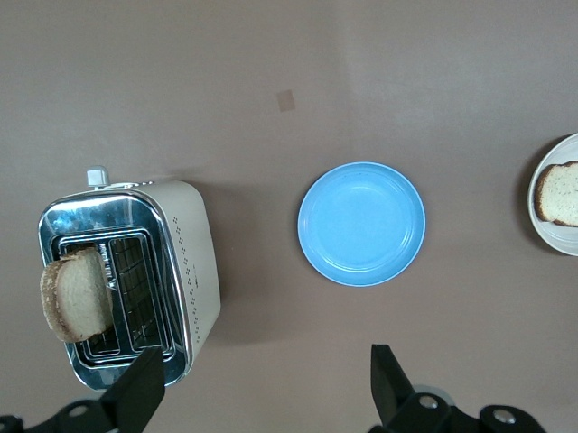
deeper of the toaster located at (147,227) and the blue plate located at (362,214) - the blue plate
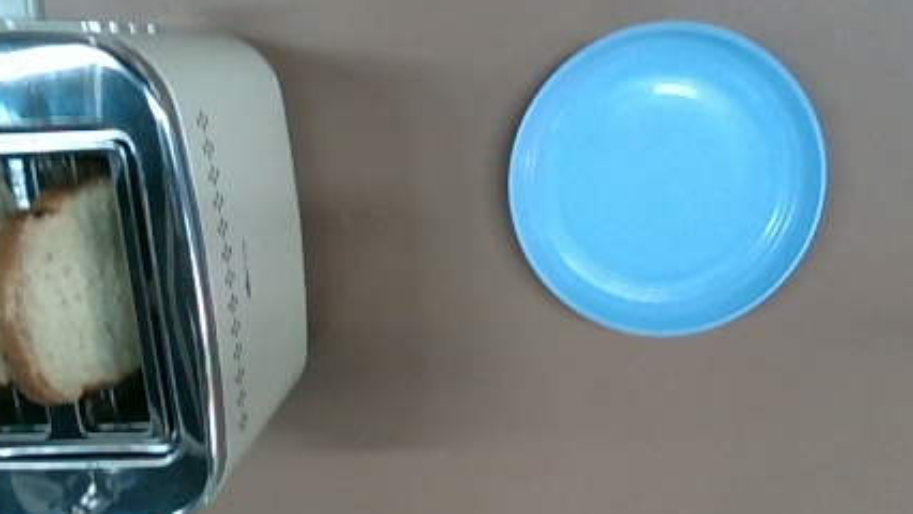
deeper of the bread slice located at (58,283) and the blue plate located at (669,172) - the blue plate
